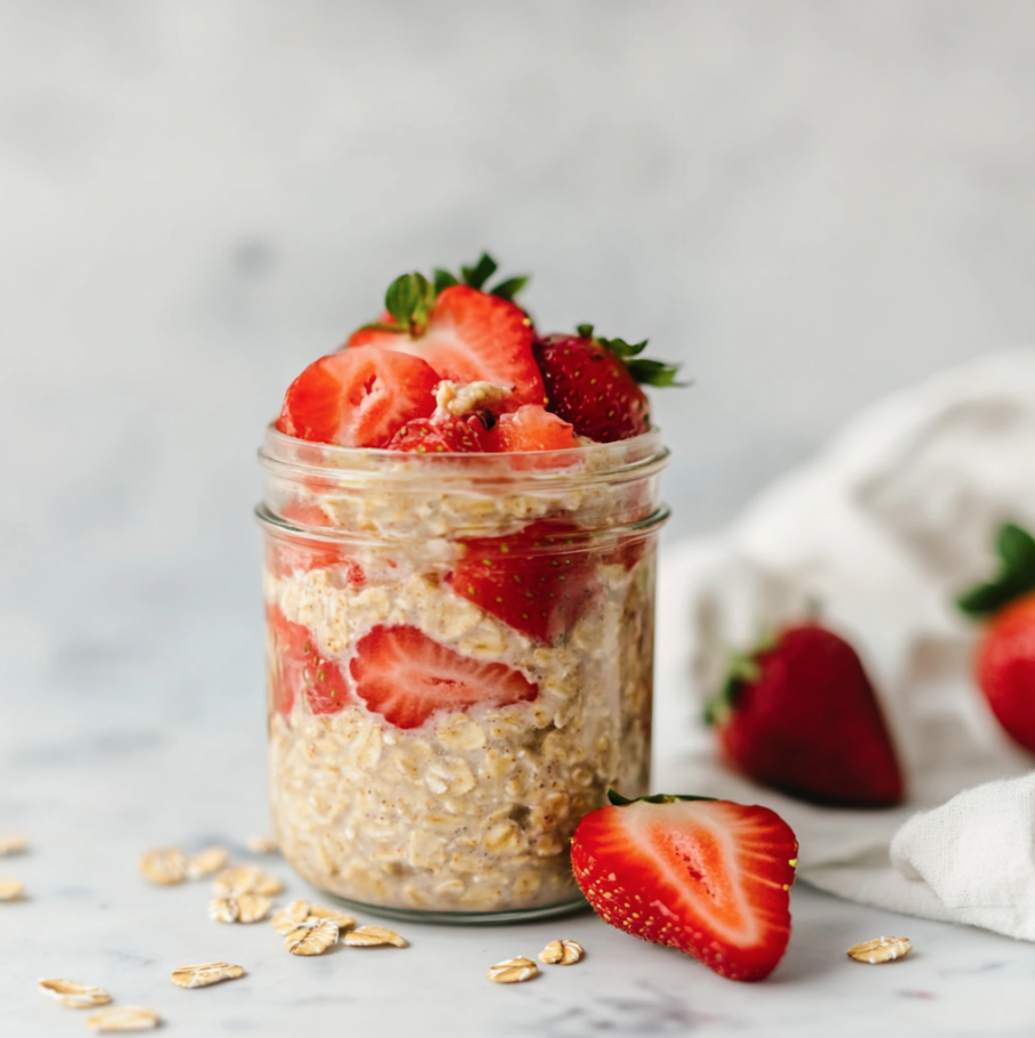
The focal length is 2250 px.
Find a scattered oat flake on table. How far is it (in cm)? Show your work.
Position in the image: (123, 1019)
Edge pixels: (87, 1021), (160, 1018)
Apparent size = √((160 - 87)² + (1021 - 1018)²) = 73 px
True size ≈ 1.2 cm
Depth = focal length × true size / apparent size = 2250 × 1.2 / 73 = 37.0 cm
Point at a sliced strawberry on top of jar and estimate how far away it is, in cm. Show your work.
Position in the image: (458, 335)
Edge pixels: (385, 303), (538, 367)
Apparent size = √((538 - 385)² + (367 - 303)²) = 166 px
True size ≈ 2.9 cm
Depth = focal length × true size / apparent size = 2250 × 2.9 / 166 = 39.3 cm
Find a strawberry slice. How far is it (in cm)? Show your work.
Position in the image: (692, 877)
Edge pixels: (576, 832), (790, 916)
Apparent size = √((790 - 576)² + (916 - 832)²) = 230 px
True size ≈ 3.9 cm
Depth = focal length × true size / apparent size = 2250 × 3.9 / 230 = 38.2 cm
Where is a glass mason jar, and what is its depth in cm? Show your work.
Position in the image: (456, 665)
Edge pixels: (412, 918), (490, 456)
Apparent size = √((490 - 412)² + (918 - 456)²) = 469 px
True size ≈ 8.2 cm
Depth = focal length × true size / apparent size = 2250 × 8.2 / 469 = 39.3 cm
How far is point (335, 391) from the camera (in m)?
0.39
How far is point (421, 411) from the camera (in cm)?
38.8
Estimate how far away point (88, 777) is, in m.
0.49
